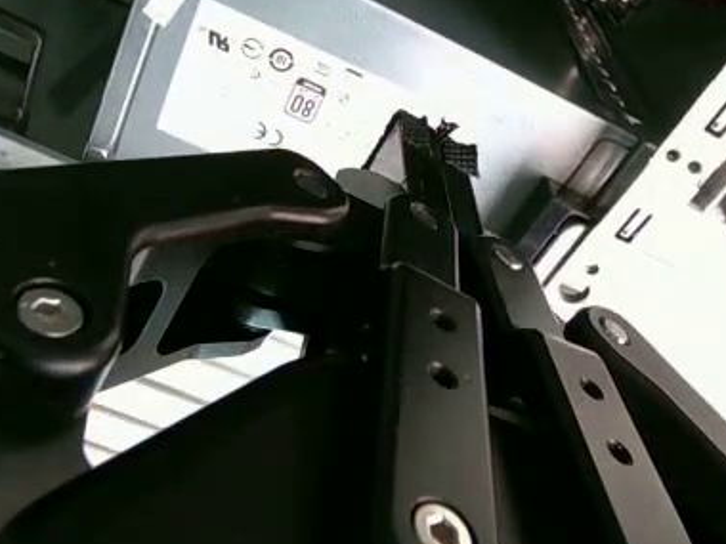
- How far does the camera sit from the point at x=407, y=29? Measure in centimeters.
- around 19.3 cm
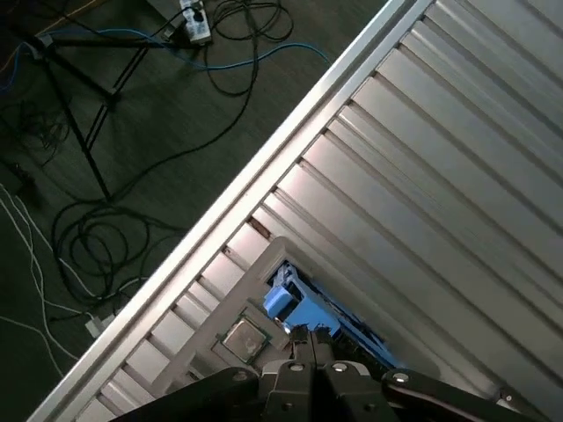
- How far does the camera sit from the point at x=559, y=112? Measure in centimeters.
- around 35.8 cm
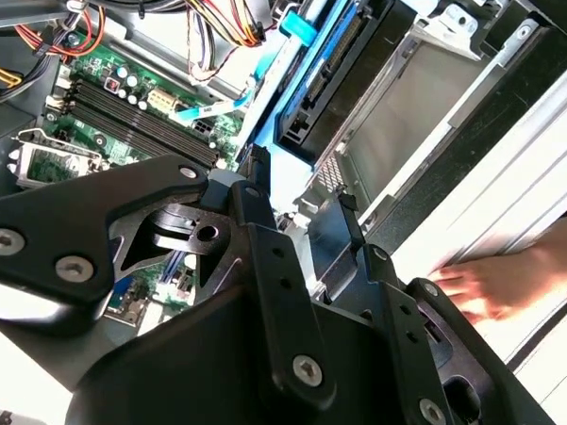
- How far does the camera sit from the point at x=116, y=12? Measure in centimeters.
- around 29.6 cm
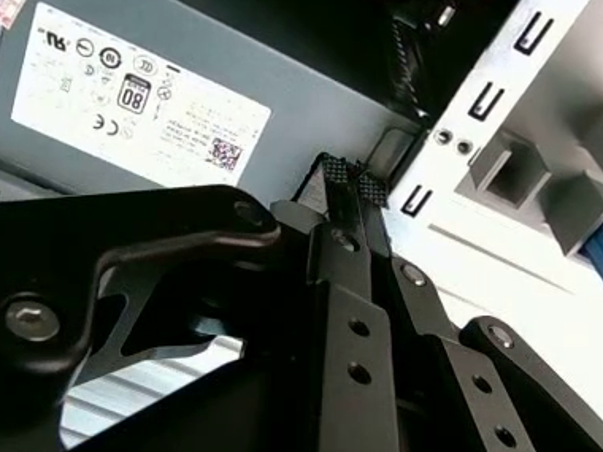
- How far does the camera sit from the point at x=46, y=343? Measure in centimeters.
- around 7.0 cm
